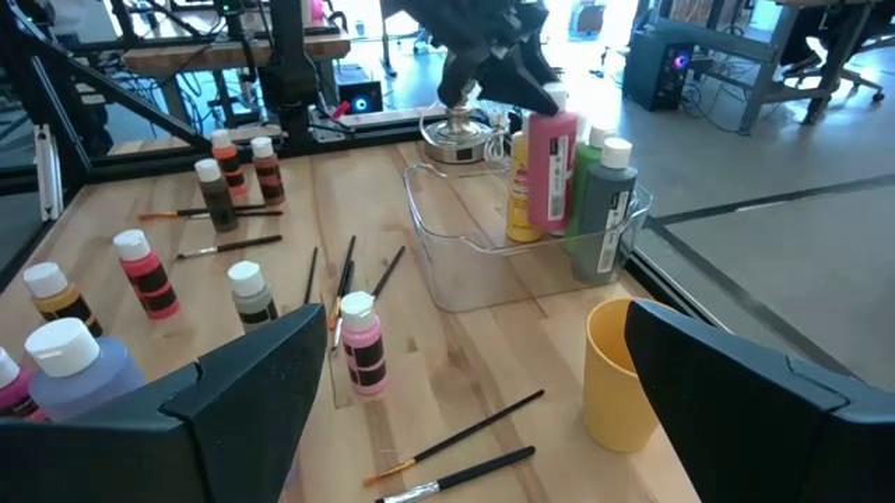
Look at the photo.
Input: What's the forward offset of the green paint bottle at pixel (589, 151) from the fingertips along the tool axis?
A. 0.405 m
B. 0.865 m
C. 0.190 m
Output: A.
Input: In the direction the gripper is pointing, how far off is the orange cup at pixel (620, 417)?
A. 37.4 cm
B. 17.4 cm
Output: B.
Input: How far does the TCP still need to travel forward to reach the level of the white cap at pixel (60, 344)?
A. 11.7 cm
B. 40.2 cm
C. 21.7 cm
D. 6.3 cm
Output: A.
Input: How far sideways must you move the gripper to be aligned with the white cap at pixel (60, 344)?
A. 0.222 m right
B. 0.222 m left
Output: B.
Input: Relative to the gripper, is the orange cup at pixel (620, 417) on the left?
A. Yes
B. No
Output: B.
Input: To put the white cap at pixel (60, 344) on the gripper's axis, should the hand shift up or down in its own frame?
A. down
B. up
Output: A.
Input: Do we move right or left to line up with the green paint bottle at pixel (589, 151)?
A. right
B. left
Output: A.
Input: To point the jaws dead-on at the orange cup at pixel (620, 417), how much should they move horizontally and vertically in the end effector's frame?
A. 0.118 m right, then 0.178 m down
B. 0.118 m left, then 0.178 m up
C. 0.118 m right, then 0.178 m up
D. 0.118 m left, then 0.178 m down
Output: A.
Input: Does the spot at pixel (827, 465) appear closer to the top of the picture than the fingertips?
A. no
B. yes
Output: A.
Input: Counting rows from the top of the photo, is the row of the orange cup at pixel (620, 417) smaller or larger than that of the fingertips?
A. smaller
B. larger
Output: B.
